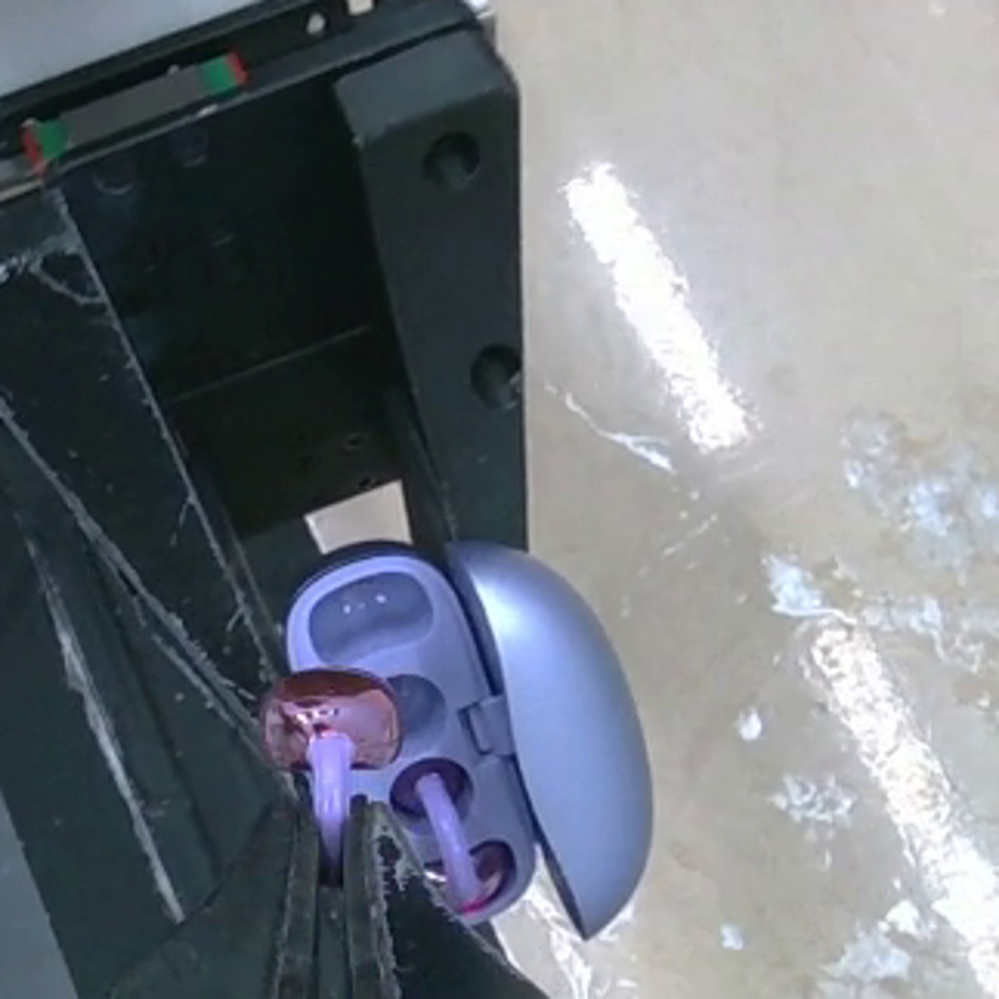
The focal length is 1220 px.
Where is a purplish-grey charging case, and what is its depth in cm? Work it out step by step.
Position in the image: (502, 669)
Endpoints: (396, 544), (591, 934)
Apparent size = sqrt((591 - 396)^2 + (934 - 544)^2) = 436 px
Physical size ≈ 6.4 cm
Distance from the camera = focal length * physical size / apparent size = 1220 * 6.4 / 436 = 17.9 cm
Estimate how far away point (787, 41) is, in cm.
42.2
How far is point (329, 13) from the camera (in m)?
0.16
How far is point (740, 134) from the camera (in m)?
0.42
